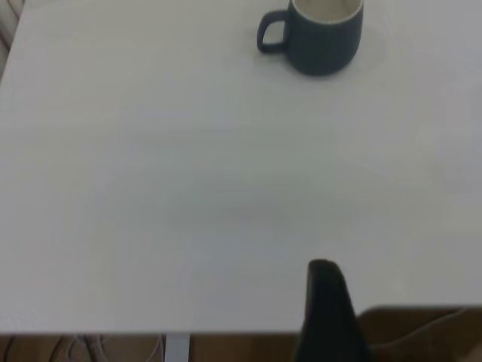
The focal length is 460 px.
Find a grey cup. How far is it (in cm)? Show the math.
Pixel: (319, 30)
Edge pixels: (257, 38), (360, 38)
Size in pixels = 360 − 257 = 103 px
Real size ≈ 12.4 cm
Distance = focal length × real size / size in pixels = 460 × 12.4 / 103 = 55.4 cm
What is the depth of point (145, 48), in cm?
61.0
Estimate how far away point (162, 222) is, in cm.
50.7
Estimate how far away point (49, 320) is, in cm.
46.6
